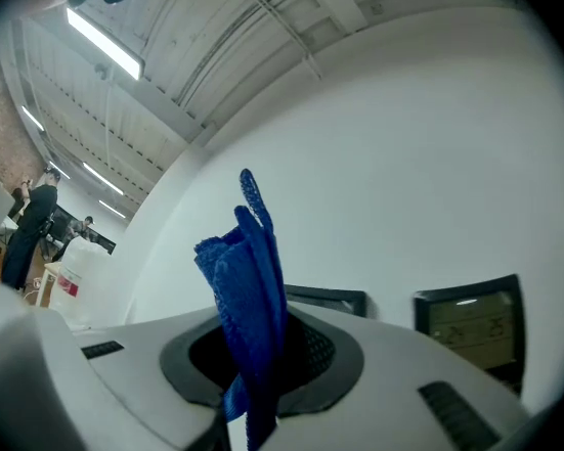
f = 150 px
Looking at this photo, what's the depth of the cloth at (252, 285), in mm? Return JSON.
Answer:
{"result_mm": 73}
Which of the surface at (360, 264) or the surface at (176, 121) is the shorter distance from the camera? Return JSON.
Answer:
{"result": "surface at (360, 264)"}
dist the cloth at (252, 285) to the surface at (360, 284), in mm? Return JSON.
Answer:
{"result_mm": 99}
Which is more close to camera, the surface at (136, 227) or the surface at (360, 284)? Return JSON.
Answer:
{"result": "surface at (360, 284)"}
